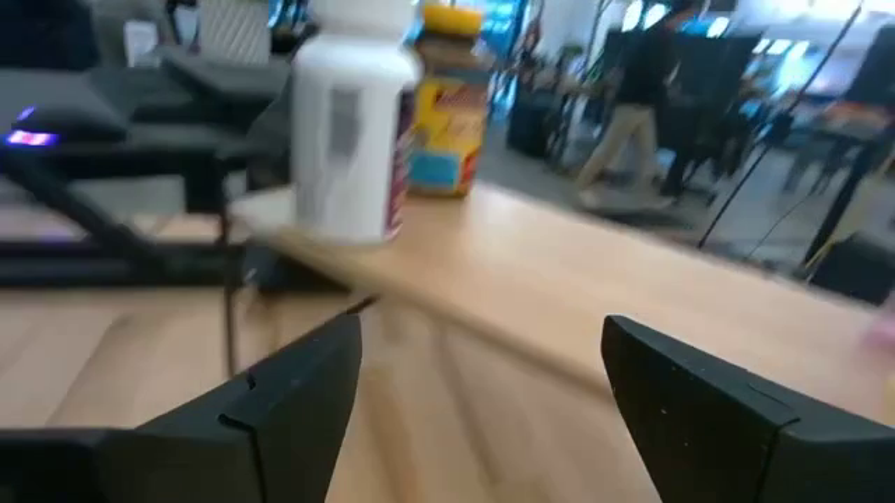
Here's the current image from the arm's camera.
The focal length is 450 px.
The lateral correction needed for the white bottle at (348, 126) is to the left.
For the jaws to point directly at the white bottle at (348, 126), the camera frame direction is up.
